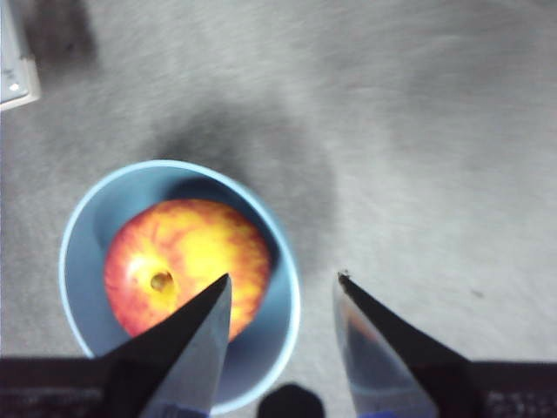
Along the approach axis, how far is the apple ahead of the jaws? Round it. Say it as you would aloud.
Four centimetres.
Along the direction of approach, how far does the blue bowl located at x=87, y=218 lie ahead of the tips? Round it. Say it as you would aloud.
Six centimetres.
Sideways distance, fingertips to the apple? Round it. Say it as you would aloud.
Left: five centimetres.
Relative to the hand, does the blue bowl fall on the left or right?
Left.
